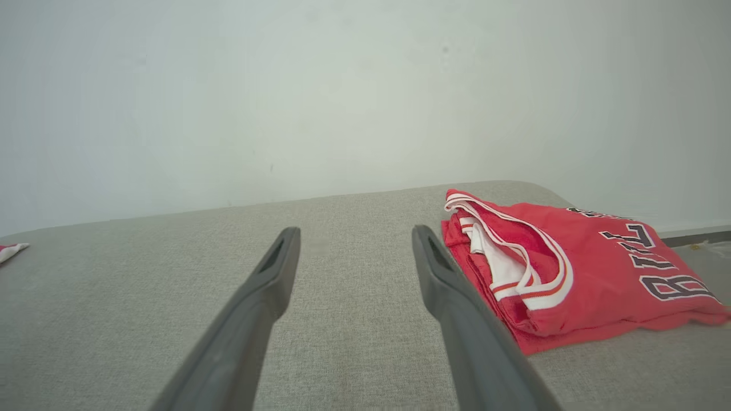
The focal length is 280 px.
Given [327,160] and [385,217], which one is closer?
[385,217]

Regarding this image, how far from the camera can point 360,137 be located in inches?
23.21

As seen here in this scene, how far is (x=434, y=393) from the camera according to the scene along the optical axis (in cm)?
18.4

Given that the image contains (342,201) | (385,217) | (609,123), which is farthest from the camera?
(609,123)

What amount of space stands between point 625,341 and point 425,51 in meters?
0.528

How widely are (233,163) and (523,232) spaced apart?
579mm

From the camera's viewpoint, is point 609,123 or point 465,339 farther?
point 609,123

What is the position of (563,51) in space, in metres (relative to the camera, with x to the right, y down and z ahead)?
(0.377, -0.334, 0.518)

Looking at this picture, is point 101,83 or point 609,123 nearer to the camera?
point 101,83

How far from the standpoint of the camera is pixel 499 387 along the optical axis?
0.186 feet

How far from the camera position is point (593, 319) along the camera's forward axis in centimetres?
19.6

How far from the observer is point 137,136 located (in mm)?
571

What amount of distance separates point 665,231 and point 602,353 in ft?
2.731

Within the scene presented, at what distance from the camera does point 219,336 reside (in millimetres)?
64

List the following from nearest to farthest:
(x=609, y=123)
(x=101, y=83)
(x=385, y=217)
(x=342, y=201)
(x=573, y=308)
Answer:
1. (x=573, y=308)
2. (x=385, y=217)
3. (x=342, y=201)
4. (x=101, y=83)
5. (x=609, y=123)

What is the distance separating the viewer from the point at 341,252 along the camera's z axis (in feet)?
1.027

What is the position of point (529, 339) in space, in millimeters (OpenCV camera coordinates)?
(116, 82, 197)

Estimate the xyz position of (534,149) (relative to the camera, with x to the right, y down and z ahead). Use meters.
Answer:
(0.370, -0.168, 0.610)

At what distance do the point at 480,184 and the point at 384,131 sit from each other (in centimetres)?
22.6

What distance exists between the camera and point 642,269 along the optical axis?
9.04 inches

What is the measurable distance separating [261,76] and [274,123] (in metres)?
0.087

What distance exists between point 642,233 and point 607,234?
4.5 centimetres

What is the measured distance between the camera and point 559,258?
8.95 inches
